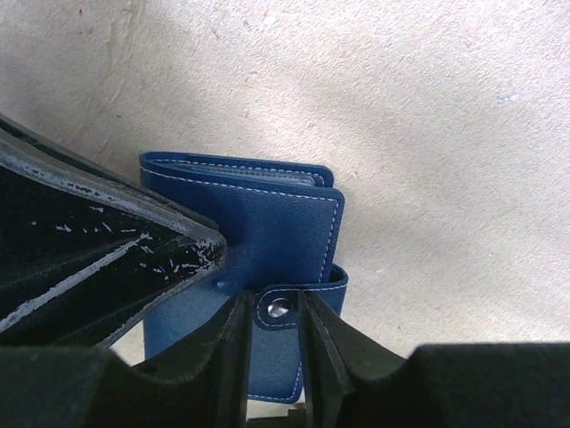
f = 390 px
which one is more distant the surface at (49, 26) or the surface at (12, 381)
Probably the surface at (49, 26).
Find the distance between the small pale snap button at (279, 308) and the camera. Give it in inches. Round it.
Estimated at 6 inches.
what is distance between the small pale snap button at (279, 308) and the surface at (101, 133)
Give it in inches. Round it.
About 4 inches.
Camera distance of the surface at (159, 94), in inches? Round it.
6 inches from the camera.
Which is farther out, the surface at (153, 301) or the surface at (101, 133)?
The surface at (101, 133) is further away.
Camera distance of the surface at (488, 73), in inches? Round it.
5 inches from the camera.
The surface at (400, 62): less than 3.1 inches from camera?
no
How far off is the surface at (49, 26) from the surface at (12, 381), in inches? Round it.
About 6 inches.
